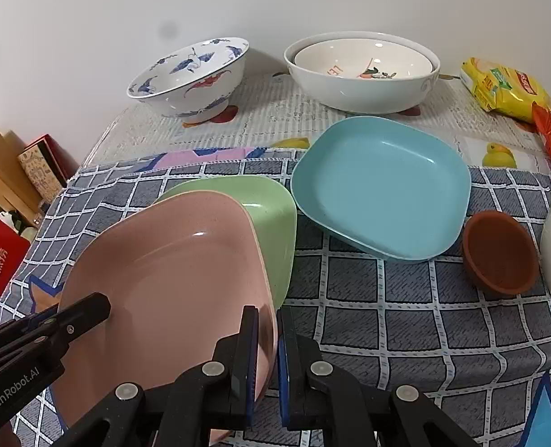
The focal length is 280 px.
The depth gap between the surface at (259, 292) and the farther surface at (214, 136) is 212 millimetres.
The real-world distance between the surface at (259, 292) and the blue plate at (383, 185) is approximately 166 millimetres.
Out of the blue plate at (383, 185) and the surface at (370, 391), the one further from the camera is the blue plate at (383, 185).
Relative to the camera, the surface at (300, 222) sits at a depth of 229 millimetres.
